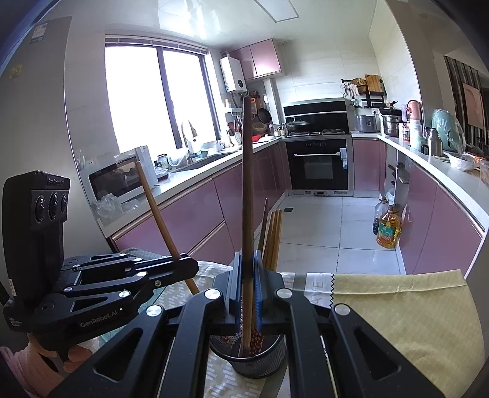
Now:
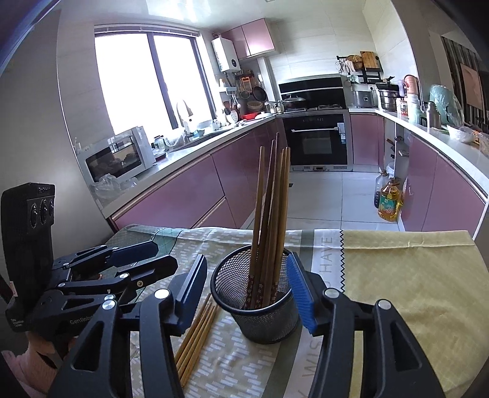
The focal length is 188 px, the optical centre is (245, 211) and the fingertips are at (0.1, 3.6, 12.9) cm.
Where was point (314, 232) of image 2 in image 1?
[306, 276]
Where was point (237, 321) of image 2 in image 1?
[229, 361]
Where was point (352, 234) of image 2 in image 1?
[343, 278]
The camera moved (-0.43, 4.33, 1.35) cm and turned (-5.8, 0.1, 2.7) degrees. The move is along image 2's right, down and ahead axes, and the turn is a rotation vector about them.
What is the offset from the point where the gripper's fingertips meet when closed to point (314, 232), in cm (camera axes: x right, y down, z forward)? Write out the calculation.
Match in image 1: (306, 276)
Lens distortion: too large to triangulate
Estimated depth ≈ 31.1 cm
Right of the camera ≈ 11.9 cm
Down from the camera ≈ 3.6 cm
Offset = (right, down, depth) - fingertips = (11.9, 3.6, 31.1) - (0.1, 3.6, 12.9) = (11.8, 0.0, 18.2) cm
Between the fingers? no
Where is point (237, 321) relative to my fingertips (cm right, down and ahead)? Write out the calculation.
Match in image 1: (229, 361)
Lens distortion: too large to triangulate
Estimated depth ≈ 17.1 cm
Right of the camera ≈ -0.9 cm
Down from the camera ≈ 11.3 cm
Offset = (right, down, depth) - fingertips = (-0.9, 11.3, 17.1) - (0.1, 3.6, 12.9) = (-1.0, 7.7, 4.2) cm
Between the fingers? no
